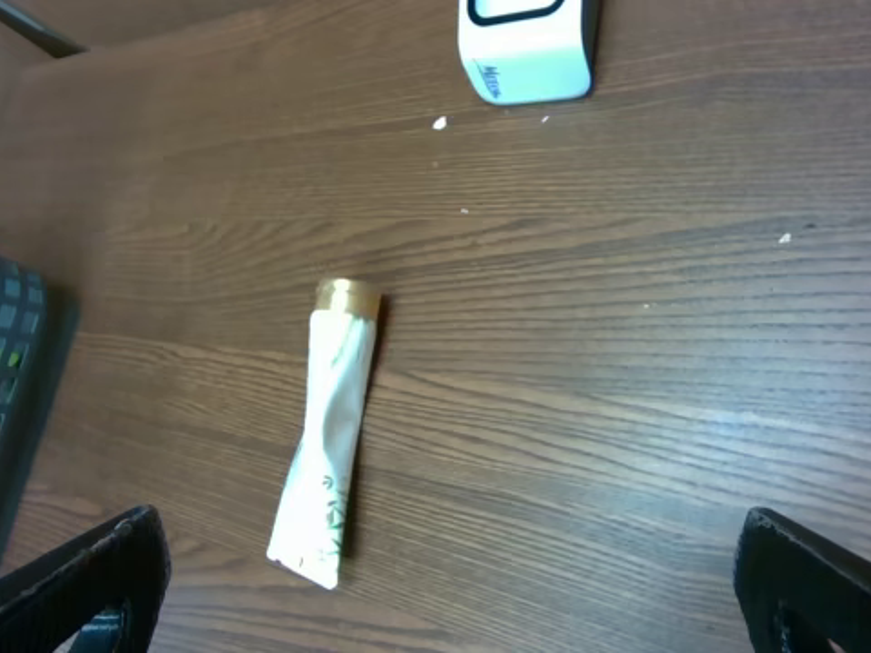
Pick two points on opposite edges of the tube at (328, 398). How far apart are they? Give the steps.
Real size ≈ 20.9 cm
Edge pixels: (301, 573), (347, 279)
Size in pixels = √((347 − 301)² + (573 − 279)²) = 298 px
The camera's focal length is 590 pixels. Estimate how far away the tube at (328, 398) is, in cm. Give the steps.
Distance = focal length × real size / size in pixels = 590 × 20.9 / 298 = 41.4 cm
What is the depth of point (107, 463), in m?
0.561
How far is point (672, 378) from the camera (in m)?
0.353
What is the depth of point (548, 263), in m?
0.408
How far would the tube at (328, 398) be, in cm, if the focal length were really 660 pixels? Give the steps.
Distance = focal length × real size / size in pixels = 660 × 20.9 / 298 = 46.3 cm
